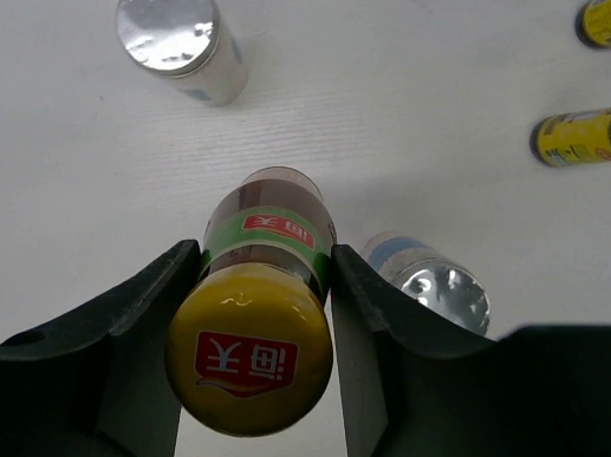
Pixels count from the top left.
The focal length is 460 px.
Prompt: Determine the physical width of the yellow cap @ (x=247, y=347). [meters]
Response: 0.033

